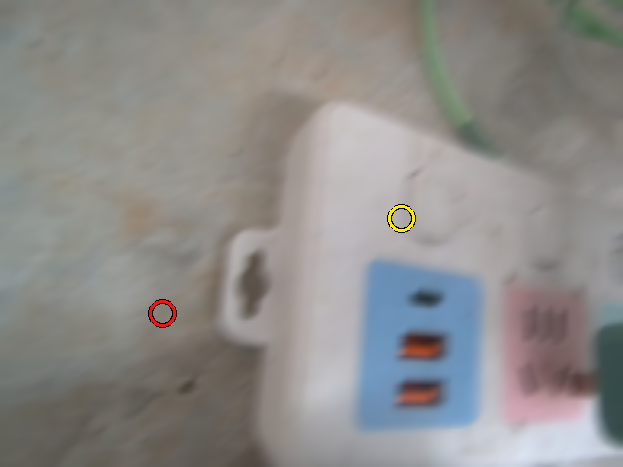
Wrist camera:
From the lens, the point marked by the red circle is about 9.5 cm away.
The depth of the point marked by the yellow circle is 8.6 cm.
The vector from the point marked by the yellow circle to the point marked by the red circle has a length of 6.0 cm.
